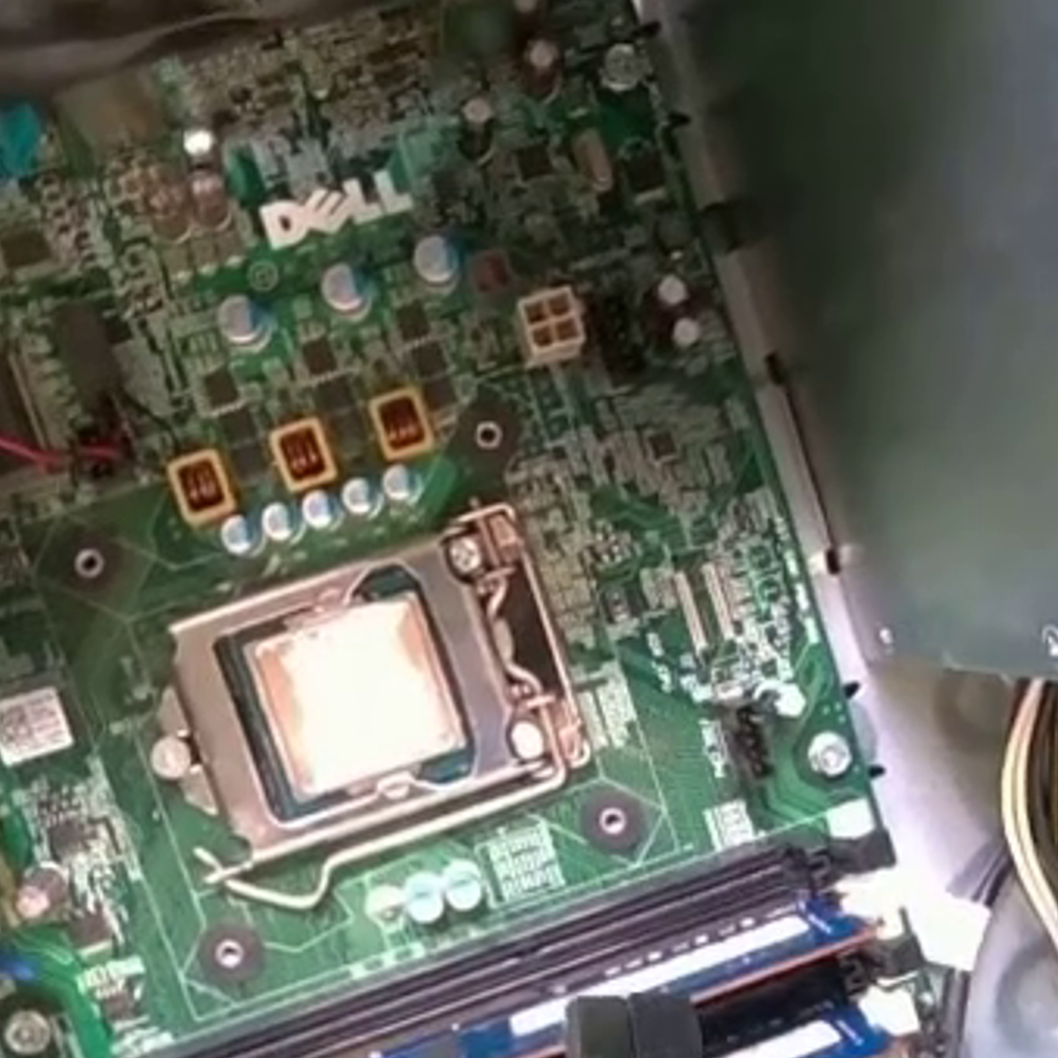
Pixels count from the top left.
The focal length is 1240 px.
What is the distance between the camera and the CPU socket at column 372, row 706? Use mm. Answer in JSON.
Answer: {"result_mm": 222}
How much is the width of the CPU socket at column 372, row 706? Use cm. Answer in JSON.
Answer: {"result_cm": 5.1}
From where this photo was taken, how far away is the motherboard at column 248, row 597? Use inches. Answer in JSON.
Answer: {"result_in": 8.6}
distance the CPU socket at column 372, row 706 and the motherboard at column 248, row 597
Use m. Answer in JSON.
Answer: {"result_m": 0.029}
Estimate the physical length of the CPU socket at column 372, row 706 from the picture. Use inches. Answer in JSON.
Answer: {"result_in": 2.9}
